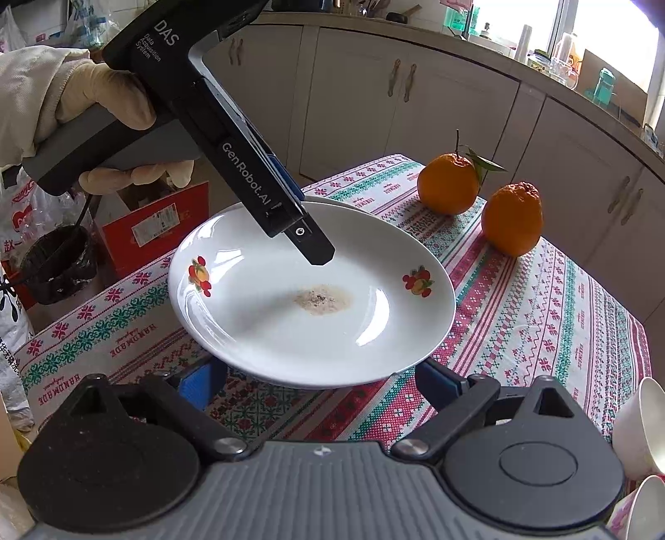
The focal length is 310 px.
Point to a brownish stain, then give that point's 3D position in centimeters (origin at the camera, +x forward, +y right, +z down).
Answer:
(322, 299), at (17.2, 0.0, 0.8)

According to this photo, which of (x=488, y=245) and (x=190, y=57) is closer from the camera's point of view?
(x=190, y=57)

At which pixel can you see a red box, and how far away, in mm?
(154, 224), 683 mm

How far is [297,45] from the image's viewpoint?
0.957 meters

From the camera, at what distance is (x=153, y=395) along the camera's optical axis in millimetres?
72

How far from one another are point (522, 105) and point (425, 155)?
15.53 inches

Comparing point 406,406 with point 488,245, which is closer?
point 406,406

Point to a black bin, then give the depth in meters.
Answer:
[58,266], 0.676 meters

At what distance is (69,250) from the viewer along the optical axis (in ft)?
2.225

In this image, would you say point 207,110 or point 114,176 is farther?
point 114,176

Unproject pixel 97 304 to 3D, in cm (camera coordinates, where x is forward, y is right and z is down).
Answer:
(20.1, -18.0, 1.5)

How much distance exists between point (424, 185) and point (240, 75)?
132.7 cm

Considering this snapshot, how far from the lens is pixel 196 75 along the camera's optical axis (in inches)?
4.25

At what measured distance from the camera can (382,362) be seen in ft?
0.444

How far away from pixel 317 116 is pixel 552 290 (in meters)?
1.105

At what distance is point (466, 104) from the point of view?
2.528 ft

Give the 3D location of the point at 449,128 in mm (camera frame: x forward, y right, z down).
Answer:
(851, 415, -510)

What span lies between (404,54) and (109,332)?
107.4cm

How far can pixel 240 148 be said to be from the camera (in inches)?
4.79

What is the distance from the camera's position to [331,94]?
1.030 meters
